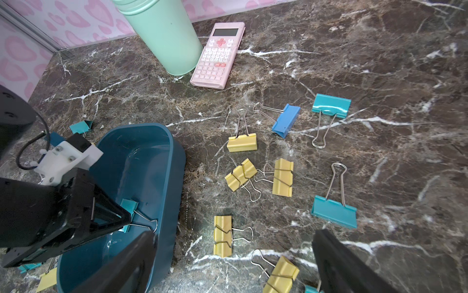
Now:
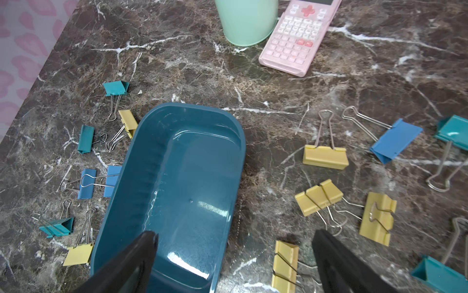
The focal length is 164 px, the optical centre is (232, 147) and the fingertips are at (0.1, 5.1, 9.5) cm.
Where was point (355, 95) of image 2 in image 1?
[260, 94]
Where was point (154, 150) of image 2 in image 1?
[113, 170]
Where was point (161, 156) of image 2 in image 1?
[120, 173]
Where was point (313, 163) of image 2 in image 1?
[234, 149]
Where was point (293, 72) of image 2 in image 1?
[216, 87]
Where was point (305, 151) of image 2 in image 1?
[228, 142]
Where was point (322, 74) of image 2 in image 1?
[237, 84]
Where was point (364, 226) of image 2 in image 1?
[274, 186]
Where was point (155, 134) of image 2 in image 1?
[111, 155]
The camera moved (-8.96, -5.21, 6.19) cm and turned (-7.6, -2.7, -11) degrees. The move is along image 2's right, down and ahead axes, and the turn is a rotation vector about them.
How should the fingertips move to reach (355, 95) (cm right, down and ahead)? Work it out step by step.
In image 1: (260, 94)
Lens distortion: small
Without the rotation = (260, 94) rotated by (7.6, 2.7, 11) degrees = (282, 76)
Parallax in x = 282 − 355 = -73 px
Pixels from centre = 282 − 232 = 50 px
Depth = (focal length × move right − pixels from centre × move ahead) / parallax = (164 × (-8.96) − 50 × 6.19) / (-73) = (-1469.44 − 309.5) / (-73) = -1778.94 / (-73) = 24.4 cm
Right of the camera ≈ 18.4 cm
Down from the camera ≈ -7.2 cm
Offset = (right, down, depth) − fingertips = (18.4, -7.2, 24.4) − (0.1, 5.1, 9.5) = (18.3, -12.3, 14.9) cm
If I closed now, would that point be between the fingertips? no
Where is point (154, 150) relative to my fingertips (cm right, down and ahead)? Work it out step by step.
In image 1: (113, 170)
Lens distortion: small
Without the rotation = (113, 170) rotated by (7.6, 2.7, 11) degrees = (124, 126)
Parallax in x = 124 − 154 = -30 px
Pixels from centre = 124 − 232 = -108 px
Depth = (focal length × move right − pixels from centre × move ahead) / parallax = (164 × (-8.96) − (-108) × 6.19) / (-30) = (-1469.44 − (-668.52)) / (-30) = -800.92 / (-30) = 26.7 cm
Right of the camera = (x − centre x) × depth / focal length = (154 − 232) × 26.7 / 164 = -12.7 cm
Down from the camera = (y − centre y) × depth / focal length = (150 − 147) × 26.7 / 164 = 0.5 cm
Offset = (right, down, depth) − fingertips = (-12.7, 0.5, 26.7) − (0.1, 5.1, 9.5) = (-12.8, -4.6, 17.2) cm
If I closed now, would that point be between the fingertips? no
